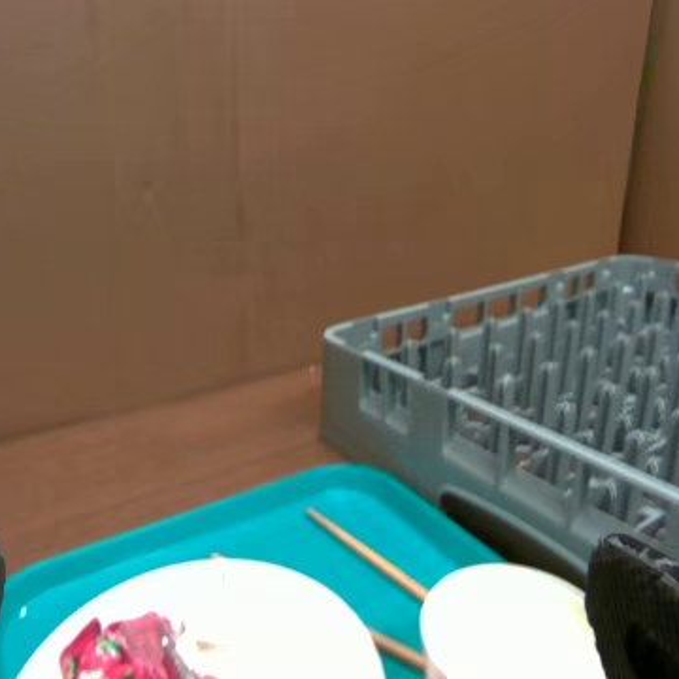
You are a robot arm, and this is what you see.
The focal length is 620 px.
After a 180-degree roll of the camera about its lens axis, is the cup at <512, 623> pictured to the left or right of the chopstick at <364, 553>? Left
Suppose a toy car drives from the cup at <512, 623> straight to the photo's left side. Does it have to cross the middle of the photo? Yes
In the camera's view, which direction should the gripper travel to get farther from the chopstick at <364, 553>, right or left? Left
Suppose scene points in front of the lens get negative z values. Which object's z is the maximum of the two, the chopstick at <364, 553> or the cup at <512, 623>? The cup
